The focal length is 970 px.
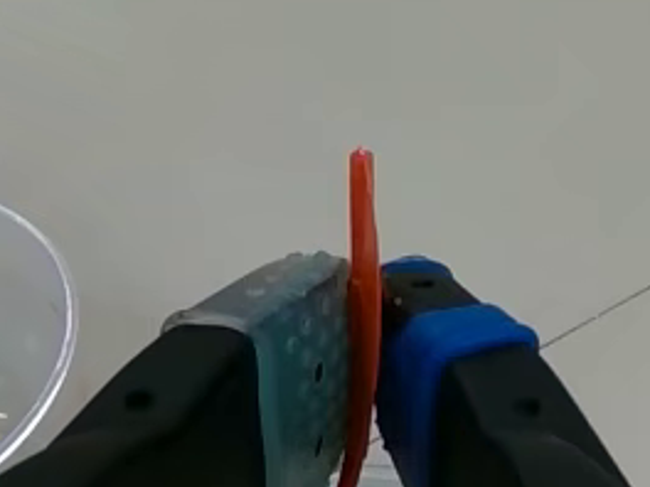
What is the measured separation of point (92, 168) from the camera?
35.8 cm

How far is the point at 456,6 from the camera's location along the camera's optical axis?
41.6 cm

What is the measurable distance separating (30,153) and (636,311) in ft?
0.728

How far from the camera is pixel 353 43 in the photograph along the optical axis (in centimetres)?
40.0

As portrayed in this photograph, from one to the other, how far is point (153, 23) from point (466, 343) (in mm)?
327

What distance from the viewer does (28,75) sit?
383 mm

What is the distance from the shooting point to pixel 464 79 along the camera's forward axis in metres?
0.390

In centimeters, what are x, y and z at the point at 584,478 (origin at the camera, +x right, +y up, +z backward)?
(2.1, -1.9, -7.5)

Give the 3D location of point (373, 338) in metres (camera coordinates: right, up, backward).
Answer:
(0.006, -0.012, -0.120)

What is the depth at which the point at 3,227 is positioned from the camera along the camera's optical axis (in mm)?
246

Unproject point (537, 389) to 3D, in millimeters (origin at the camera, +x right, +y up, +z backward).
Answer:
(21, -14, -92)

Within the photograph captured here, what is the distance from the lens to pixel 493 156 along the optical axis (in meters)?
0.366

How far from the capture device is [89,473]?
79 millimetres

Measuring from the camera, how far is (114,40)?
15.54 inches

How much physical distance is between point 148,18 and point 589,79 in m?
0.181
